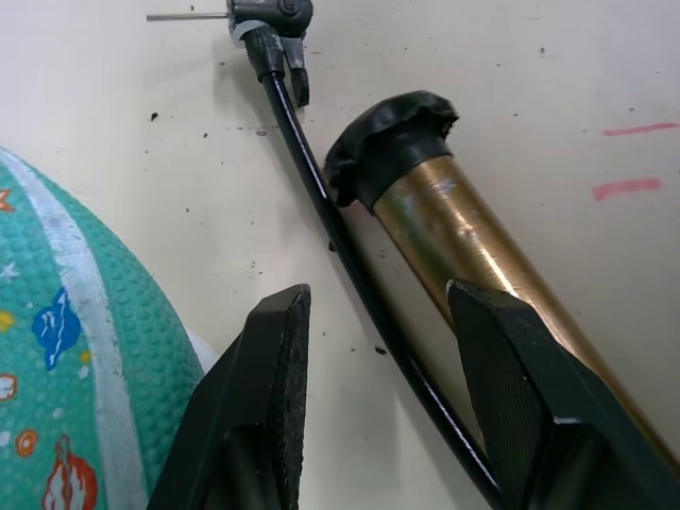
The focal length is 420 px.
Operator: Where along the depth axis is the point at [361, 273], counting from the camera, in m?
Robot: about 0.139m
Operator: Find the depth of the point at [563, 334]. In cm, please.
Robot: about 10.7cm
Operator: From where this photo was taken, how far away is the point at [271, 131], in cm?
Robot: about 16.1cm
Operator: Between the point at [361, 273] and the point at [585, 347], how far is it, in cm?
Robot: about 6.7cm
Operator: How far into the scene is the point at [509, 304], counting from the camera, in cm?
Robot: about 7.9cm
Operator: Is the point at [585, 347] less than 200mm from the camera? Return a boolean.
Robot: true
